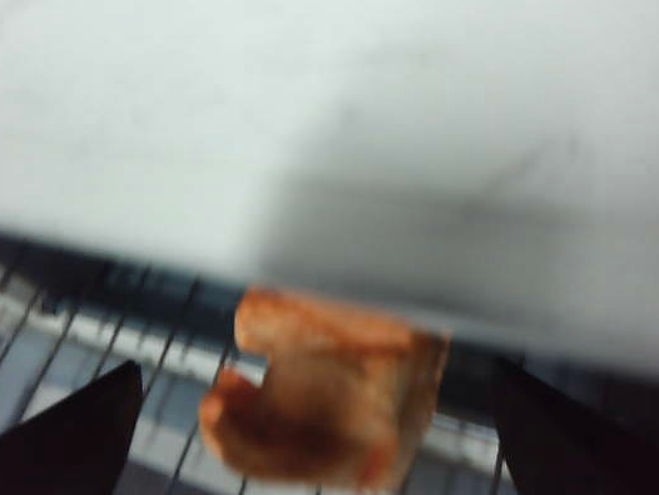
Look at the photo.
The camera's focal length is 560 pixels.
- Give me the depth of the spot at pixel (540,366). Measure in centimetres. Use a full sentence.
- The image puts the spot at pixel (540,366) at a depth of 21.7 centimeters.
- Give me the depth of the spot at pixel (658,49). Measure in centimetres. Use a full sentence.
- The image puts the spot at pixel (658,49) at a depth of 5.6 centimeters.
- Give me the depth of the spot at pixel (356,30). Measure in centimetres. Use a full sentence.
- The image puts the spot at pixel (356,30) at a depth of 6.9 centimeters.
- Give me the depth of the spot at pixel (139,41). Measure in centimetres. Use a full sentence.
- The image puts the spot at pixel (139,41) at a depth of 8.0 centimeters.
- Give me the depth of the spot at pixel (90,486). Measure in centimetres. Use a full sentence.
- The image puts the spot at pixel (90,486) at a depth of 10.0 centimeters.
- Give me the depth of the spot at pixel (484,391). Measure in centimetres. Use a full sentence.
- The image puts the spot at pixel (484,391) at a depth of 20.4 centimeters.
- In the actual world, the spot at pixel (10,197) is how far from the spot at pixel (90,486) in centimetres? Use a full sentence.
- Taking depth into account, the spot at pixel (10,197) and the spot at pixel (90,486) are 5.6 centimeters apart.
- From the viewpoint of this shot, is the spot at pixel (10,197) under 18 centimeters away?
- yes
